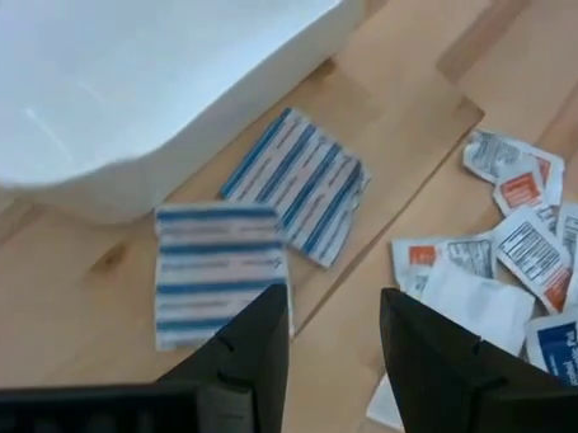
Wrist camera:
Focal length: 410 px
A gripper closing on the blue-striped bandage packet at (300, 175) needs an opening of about 6.1 cm.
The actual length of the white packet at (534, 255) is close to 4.9 cm.
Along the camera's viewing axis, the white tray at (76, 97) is 19.5 cm out.
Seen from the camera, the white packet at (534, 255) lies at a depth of 21.8 cm.
